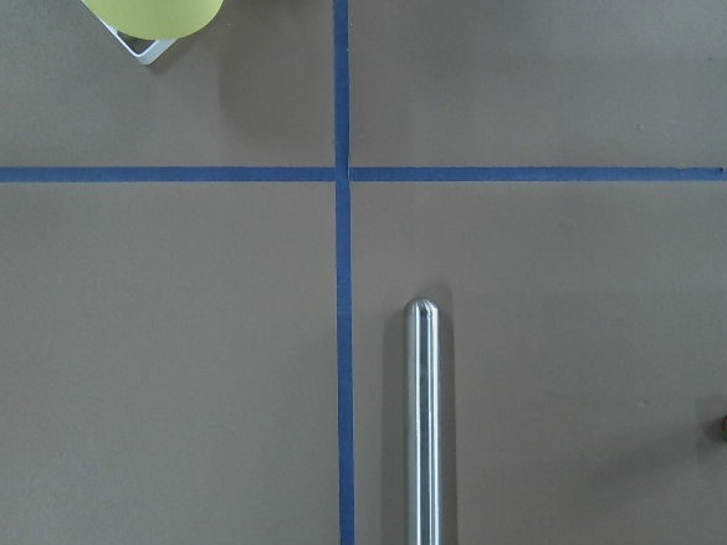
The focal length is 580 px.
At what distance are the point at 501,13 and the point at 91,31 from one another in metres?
0.274

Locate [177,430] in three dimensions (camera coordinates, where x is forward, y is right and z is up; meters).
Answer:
(0.380, -0.122, -0.104)

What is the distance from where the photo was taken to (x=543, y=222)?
39.4 cm

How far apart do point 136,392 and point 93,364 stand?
3.3 cm

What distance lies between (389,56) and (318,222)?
4.82 inches

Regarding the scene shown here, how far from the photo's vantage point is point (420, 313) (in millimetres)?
374

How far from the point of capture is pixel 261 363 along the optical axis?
38.4 cm

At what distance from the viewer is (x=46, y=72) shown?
0.384 meters

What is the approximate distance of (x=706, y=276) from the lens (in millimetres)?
397

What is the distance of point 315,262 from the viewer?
0.387m

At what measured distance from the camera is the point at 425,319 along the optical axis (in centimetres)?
37.4

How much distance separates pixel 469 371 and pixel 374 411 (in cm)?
6.9

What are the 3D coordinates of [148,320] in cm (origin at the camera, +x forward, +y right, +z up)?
(38.2, -14.1, -3.2)

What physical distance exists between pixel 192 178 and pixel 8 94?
13.0cm

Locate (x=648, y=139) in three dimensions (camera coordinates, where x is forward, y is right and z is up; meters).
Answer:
(0.399, 0.198, 0.092)

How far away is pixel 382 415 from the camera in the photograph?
38.6 cm

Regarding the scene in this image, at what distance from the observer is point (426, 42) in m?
0.394

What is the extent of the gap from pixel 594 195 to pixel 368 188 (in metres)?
0.156
